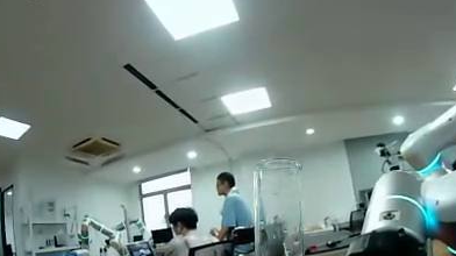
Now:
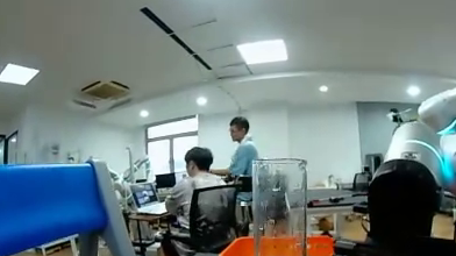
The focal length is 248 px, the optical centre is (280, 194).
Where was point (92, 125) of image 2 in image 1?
[86, 181]
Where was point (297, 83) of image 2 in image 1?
[283, 128]
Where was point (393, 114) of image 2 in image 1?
[380, 149]
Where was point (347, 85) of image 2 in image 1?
[332, 125]
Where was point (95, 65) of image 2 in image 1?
[85, 122]
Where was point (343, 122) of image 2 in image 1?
[333, 162]
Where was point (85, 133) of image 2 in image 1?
[79, 189]
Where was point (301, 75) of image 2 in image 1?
[286, 120]
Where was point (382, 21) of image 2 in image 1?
[358, 56]
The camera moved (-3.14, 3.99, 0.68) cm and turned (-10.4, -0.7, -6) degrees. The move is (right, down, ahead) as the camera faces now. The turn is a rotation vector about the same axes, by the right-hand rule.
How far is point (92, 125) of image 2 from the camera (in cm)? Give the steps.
Match in image 1: (86, 181)
Lens distortion: too large to triangulate
Depth by eye ≈ 391.0 cm
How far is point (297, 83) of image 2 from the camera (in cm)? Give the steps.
Match in image 1: (283, 128)
Lens distortion: too large to triangulate
Depth by eye ≈ 392.4 cm
